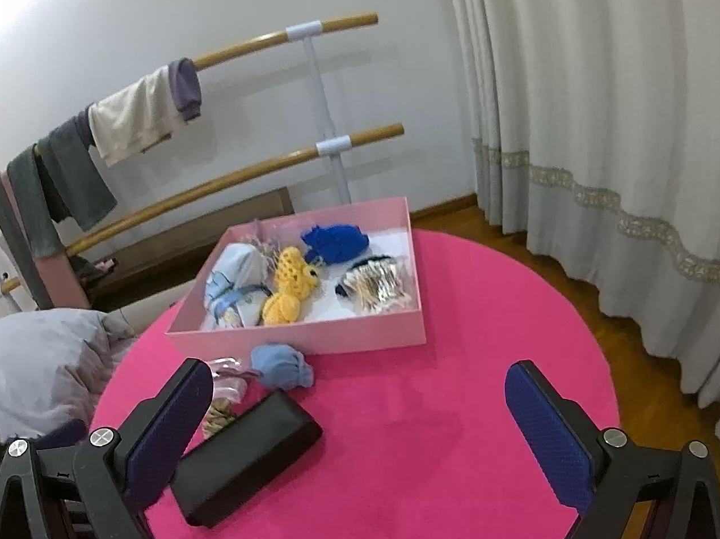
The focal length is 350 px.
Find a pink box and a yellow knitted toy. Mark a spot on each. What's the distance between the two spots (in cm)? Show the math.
Pink box: at (396, 329), depth ≈ 32.5 cm
Yellow knitted toy: at (296, 278), depth ≈ 40.8 cm
Offset across the image ≈ 11.8 cm
Depth offset = 40.8 − 32.5 = 8.3 cm
Straight-line distance = √(offset across the image² + depth offset²) = √(11.8² + 8.3²) = 14.4 cm
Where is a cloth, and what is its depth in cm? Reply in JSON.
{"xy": [138, 116], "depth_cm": 102.8}
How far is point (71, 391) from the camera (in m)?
0.427
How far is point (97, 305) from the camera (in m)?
1.348
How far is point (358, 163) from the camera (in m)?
1.717
